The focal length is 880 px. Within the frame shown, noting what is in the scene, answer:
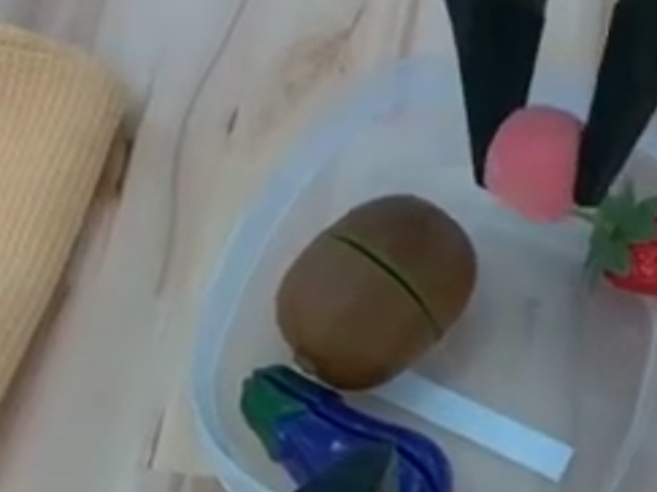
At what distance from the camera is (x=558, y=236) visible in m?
0.314

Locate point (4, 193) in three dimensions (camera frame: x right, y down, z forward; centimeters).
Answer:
(-10.9, -1.7, 32.9)

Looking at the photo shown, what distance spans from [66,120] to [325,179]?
0.339 ft

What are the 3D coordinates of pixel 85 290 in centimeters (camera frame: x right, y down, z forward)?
(-8.5, 1.7, 33.3)

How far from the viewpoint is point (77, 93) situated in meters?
0.344

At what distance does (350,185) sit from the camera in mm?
340

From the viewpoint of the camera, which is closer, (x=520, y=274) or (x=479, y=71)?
(x=479, y=71)

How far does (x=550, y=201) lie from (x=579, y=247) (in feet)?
0.301

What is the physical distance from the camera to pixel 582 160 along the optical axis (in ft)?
0.729

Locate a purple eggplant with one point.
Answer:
(344, 439)

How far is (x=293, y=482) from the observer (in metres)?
0.268

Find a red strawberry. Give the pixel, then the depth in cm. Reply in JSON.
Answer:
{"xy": [644, 252], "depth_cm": 27.8}

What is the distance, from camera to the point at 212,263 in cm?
33.1

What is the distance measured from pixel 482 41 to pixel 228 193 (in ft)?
0.452

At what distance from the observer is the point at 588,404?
11.12 inches

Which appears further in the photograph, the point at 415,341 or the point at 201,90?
the point at 201,90

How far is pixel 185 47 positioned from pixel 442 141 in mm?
115

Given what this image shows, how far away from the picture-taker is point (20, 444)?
1.010 feet

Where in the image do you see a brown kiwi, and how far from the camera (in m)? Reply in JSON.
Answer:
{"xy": [377, 293], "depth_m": 0.261}

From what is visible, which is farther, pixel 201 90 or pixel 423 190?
pixel 201 90
